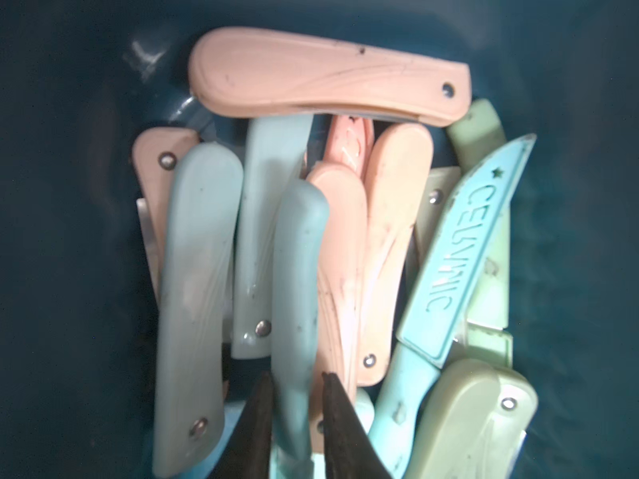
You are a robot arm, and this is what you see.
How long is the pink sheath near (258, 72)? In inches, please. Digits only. 4
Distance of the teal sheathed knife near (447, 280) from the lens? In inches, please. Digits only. 4
